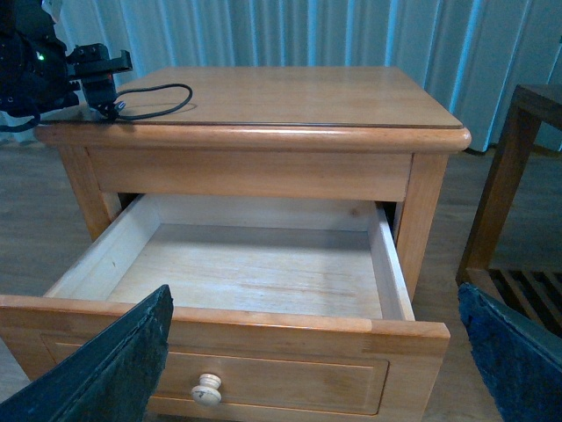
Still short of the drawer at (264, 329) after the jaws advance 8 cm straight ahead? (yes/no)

Yes.

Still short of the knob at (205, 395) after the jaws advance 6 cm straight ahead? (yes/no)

Yes.

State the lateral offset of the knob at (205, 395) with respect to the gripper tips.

6.9 cm left.

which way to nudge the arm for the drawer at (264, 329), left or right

Left.

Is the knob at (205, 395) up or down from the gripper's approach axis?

Down.

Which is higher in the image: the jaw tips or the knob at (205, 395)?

The jaw tips.

